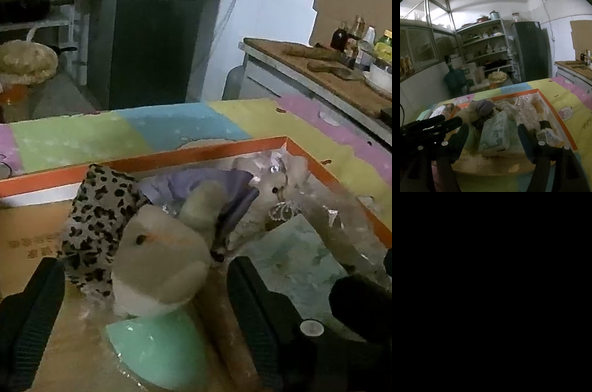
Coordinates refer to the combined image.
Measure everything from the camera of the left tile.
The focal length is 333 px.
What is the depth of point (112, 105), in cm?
201.2
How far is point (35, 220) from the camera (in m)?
0.235
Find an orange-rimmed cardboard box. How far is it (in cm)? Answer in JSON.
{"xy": [136, 163], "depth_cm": 26.4}
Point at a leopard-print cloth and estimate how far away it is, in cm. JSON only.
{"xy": [101, 229], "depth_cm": 19.2}
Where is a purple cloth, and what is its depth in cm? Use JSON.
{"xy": [176, 183], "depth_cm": 17.7}
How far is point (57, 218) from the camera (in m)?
0.241
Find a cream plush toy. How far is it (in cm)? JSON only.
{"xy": [160, 267], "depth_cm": 12.9}
